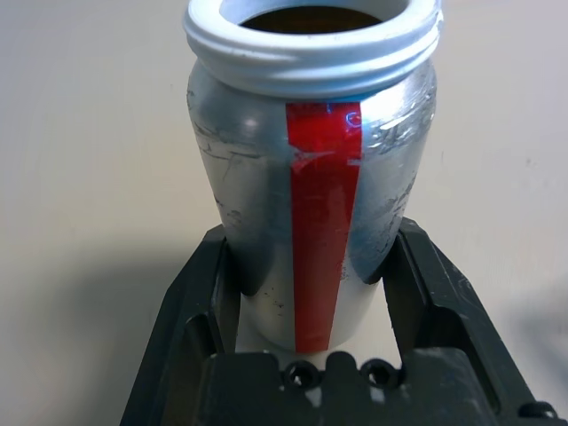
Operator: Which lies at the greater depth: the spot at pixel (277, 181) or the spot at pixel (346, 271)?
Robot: the spot at pixel (346, 271)
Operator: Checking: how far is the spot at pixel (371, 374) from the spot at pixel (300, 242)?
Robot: 3.1 cm
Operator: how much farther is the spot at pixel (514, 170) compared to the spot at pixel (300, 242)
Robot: 13.1 cm
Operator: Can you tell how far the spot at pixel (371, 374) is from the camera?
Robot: 6.2 cm
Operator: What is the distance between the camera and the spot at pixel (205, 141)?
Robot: 7.2 cm
